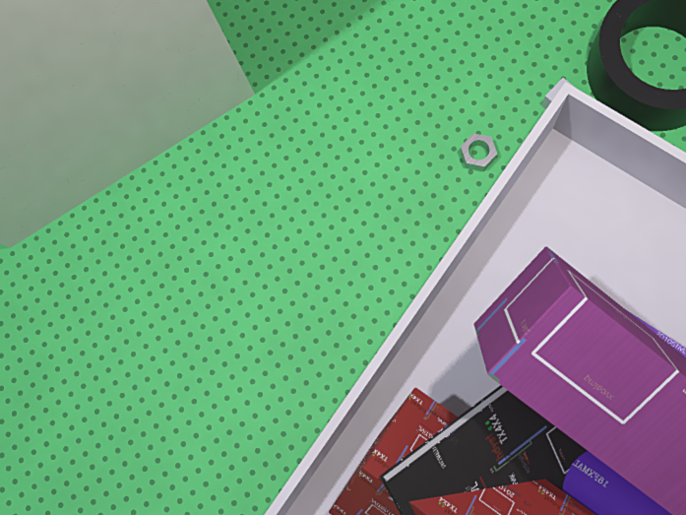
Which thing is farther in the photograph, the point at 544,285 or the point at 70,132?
the point at 70,132

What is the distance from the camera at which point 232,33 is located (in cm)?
70.3

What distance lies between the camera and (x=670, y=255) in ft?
2.055

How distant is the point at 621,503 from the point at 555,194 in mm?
242

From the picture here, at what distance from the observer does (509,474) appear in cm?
51.3

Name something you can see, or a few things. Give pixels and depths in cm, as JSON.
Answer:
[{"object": "nut", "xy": [483, 143], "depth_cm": 65.3}]

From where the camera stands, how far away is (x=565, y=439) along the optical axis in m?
0.526

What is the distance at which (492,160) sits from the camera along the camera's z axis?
654 mm

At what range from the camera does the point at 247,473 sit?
24.73 inches

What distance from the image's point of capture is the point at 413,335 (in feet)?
2.079

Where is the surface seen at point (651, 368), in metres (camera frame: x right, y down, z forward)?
(0.169, 0.061, 0.442)

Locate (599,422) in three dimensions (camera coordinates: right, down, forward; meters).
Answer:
(0.145, 0.093, 0.454)

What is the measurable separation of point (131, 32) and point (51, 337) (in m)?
0.279

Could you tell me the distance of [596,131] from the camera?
0.610 metres

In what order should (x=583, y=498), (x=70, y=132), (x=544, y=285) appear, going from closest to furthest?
(x=544, y=285) → (x=583, y=498) → (x=70, y=132)

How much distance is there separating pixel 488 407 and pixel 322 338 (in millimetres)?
184

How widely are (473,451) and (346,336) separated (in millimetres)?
173

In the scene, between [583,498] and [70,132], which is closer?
[583,498]
